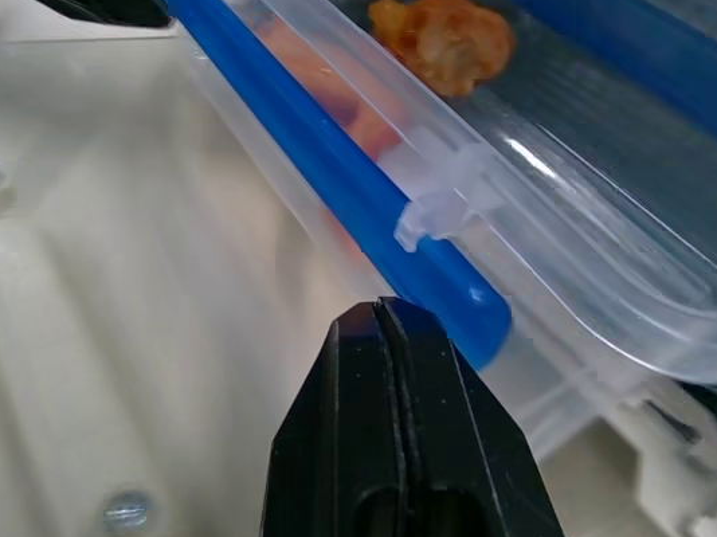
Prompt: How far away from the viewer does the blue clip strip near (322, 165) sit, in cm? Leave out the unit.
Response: 13

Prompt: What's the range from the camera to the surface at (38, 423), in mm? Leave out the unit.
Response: 138

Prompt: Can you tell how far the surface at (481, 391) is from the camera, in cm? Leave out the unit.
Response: 7

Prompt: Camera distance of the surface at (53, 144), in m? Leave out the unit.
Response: 0.22

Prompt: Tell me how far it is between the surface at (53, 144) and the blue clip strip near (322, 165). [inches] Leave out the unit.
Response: 6

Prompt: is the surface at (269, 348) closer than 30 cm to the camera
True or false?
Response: true

